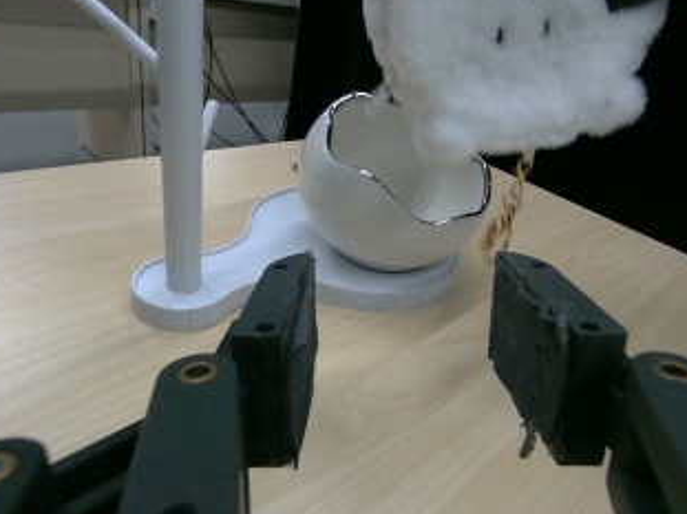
Give me the range from the camera to the white egg-shaped bowl near x=385, y=199.
=> 28.0 cm.
Find the depth of the surface at x=559, y=351.
=> 7.3 cm.
The surface at x=518, y=34 is less than 9 cm from camera, true? Answer yes or no.
=> No.
How distant is the white egg-shaped bowl near x=385, y=199 from the surface at x=533, y=115?
=> 9.4 cm.
Estimate the distance from the camera to the surface at x=268, y=60.
=> 176.7 cm.
Which of the surface at x=9, y=365 and the surface at x=263, y=497 is at the greater distance from the camera?
=> The surface at x=9, y=365.
Find the distance between the surface at x=559, y=241 and the camera.
=> 46.6 cm.
